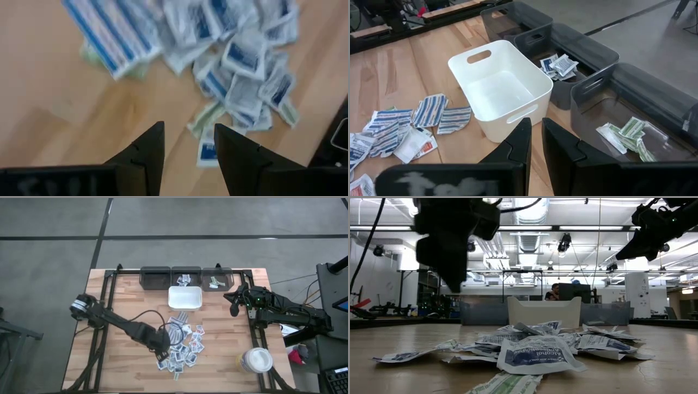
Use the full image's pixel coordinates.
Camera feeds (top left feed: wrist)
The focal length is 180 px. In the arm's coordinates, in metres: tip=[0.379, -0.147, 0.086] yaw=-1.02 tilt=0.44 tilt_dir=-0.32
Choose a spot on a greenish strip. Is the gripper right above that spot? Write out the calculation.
Greenish strip: pixel (206, 115)
Spot straight below the gripper: (161, 114)
Gap right in the picture ≈ 0.049 m
Gap up in the picture ≈ -0.004 m
Picture right, in the arm's axes = (cos(yaw), sin(yaw)) = (cos(-1.02), sin(-1.02)) = (0.523, -0.852)
Picture up, in the arm's axes = (-sin(yaw), cos(yaw)) = (0.852, 0.523)
Move = gap right * picture right + gap up * picture up = 0.049 * (0.523, -0.852) + (-0.004) * (0.852, 0.523) = (0.022, -0.044) m
Goal = tip + move = (0.379, -0.147) + (0.022, -0.044) = (0.401, -0.191) m
Distance to move = sqrt(0.022^2 + (-0.044)^2) = 0.049 m
Lined up (within 0.02 m)? 0.049 >= 0.02, so no
